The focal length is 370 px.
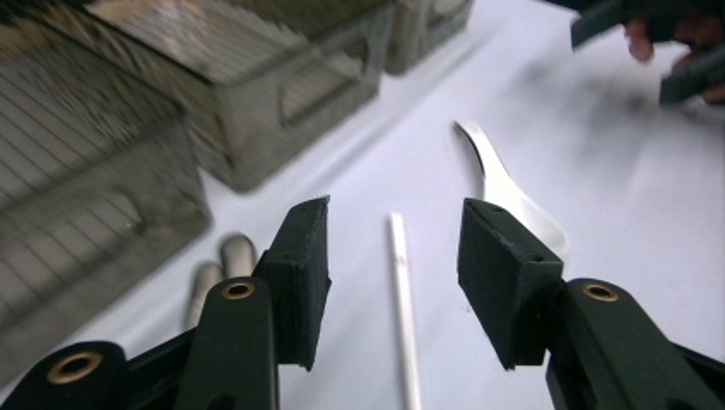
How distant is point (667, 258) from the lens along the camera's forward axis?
228 mm

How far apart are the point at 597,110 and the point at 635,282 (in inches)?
7.08

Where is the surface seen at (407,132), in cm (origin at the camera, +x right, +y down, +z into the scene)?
(3.4, -5.5, 28.1)

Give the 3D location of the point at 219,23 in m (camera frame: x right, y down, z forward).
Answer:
(-0.138, -0.176, 0.356)

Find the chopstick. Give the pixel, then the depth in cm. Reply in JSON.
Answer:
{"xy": [404, 299], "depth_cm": 19.3}

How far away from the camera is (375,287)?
0.195 meters

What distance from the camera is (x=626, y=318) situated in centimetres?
6.1

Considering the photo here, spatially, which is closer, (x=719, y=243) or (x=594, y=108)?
(x=719, y=243)

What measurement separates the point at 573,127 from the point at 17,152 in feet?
1.303

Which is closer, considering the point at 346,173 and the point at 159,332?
the point at 159,332

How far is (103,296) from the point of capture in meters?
0.167

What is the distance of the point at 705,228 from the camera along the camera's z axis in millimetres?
249

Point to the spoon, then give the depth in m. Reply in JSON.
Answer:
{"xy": [513, 197], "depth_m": 0.244}

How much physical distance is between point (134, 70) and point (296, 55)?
91 mm

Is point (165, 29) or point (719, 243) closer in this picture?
point (719, 243)

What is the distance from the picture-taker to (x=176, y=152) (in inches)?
6.29

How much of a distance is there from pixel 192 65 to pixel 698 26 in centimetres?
38.9

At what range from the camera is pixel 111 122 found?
214 millimetres

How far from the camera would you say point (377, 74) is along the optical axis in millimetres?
285
